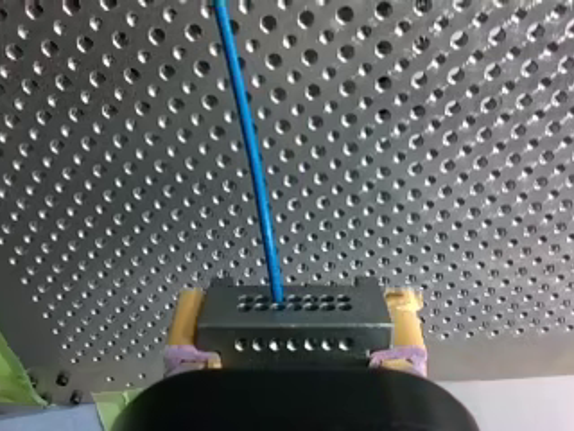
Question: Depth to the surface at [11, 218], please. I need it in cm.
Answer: 37.2 cm

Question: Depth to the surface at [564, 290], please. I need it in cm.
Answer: 42.5 cm

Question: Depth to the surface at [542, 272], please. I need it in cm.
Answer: 41.3 cm

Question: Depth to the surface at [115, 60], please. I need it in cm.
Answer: 30.3 cm

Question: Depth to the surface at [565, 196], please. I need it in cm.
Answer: 36.8 cm

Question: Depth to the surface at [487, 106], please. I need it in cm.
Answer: 32.2 cm

